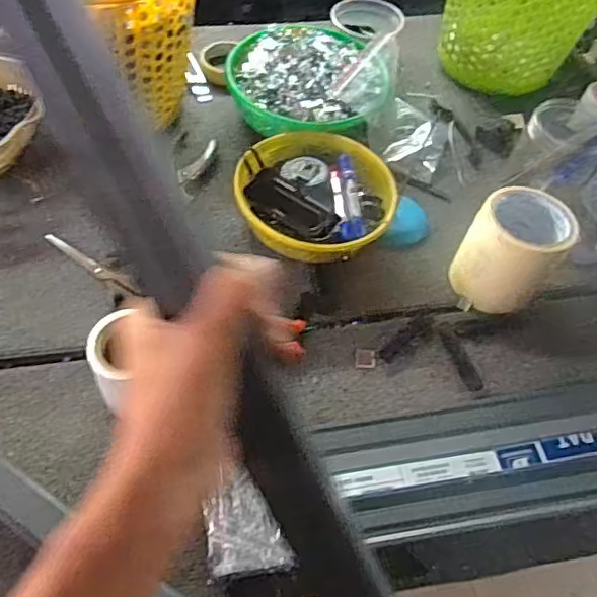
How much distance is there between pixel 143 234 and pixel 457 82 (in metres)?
0.804

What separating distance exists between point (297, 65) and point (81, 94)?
608mm

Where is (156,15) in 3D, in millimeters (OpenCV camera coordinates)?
(-165, -330, 633)

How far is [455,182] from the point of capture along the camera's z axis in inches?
32.61

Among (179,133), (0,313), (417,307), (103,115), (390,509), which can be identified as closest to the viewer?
(103,115)

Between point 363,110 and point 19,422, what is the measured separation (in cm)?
56.7

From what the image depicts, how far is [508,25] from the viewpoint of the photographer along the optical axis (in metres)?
0.825

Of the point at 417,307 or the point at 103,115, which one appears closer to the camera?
the point at 103,115

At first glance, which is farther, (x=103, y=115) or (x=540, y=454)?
(x=540, y=454)

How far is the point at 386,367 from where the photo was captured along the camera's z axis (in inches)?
26.03

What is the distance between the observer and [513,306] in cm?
68.5

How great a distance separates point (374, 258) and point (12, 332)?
43.4cm

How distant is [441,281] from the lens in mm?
732

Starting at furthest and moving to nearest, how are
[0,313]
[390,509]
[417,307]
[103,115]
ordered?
[417,307] > [0,313] > [390,509] > [103,115]

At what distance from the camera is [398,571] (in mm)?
557

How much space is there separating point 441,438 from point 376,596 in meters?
0.257

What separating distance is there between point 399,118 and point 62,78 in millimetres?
707

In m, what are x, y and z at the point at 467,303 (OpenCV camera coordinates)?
(0.193, 0.001, 0.712)

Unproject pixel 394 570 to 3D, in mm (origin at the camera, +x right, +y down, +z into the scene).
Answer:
(81, 236, 556)

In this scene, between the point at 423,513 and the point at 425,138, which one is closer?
the point at 423,513

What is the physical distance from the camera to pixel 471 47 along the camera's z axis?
2.885ft

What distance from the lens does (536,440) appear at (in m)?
0.622

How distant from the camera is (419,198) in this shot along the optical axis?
0.794 metres
